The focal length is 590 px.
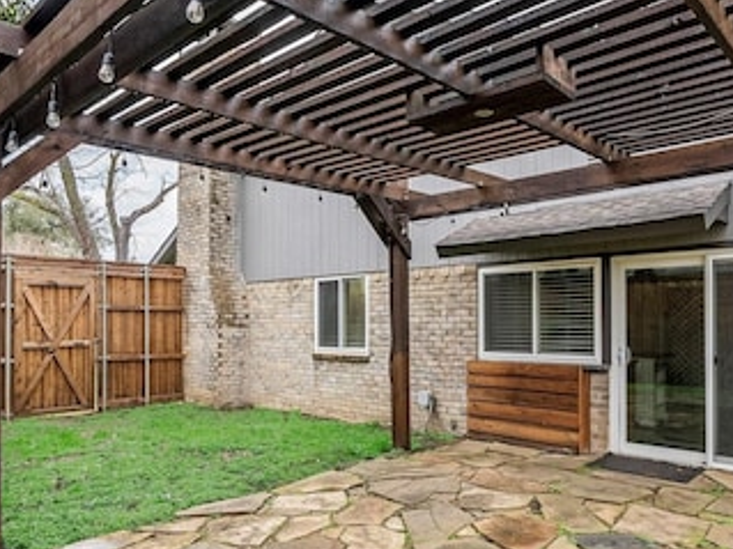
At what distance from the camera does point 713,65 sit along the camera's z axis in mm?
3226

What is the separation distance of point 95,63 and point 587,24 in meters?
2.33

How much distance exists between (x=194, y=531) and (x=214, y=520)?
23 cm

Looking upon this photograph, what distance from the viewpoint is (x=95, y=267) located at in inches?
391

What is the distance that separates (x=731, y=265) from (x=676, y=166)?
138 centimetres

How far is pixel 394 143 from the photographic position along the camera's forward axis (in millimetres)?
4685

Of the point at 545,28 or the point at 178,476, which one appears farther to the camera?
the point at 178,476

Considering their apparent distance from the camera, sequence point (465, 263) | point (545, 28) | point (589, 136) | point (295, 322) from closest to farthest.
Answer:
point (545, 28) → point (589, 136) → point (465, 263) → point (295, 322)

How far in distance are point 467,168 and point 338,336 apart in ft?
13.4

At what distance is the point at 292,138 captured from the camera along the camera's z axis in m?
4.40

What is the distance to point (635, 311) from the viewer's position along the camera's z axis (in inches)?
224

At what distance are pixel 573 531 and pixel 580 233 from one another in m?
2.73

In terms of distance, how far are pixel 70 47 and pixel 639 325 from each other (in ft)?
17.1

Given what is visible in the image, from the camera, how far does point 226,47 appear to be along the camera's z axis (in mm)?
3001

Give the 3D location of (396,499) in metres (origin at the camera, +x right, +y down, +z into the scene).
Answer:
(0.25, 1.78, 4.52)

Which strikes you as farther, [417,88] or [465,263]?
[465,263]

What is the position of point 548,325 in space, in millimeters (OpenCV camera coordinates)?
(2024, 574, 6336)

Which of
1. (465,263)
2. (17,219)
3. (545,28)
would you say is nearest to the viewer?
(545,28)

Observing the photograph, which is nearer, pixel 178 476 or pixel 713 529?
pixel 713 529

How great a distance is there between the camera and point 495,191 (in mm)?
5397

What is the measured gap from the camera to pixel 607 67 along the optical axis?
328 cm

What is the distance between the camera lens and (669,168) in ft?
14.3

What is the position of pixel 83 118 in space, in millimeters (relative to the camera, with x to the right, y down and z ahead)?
(-1738, -954, 3925)
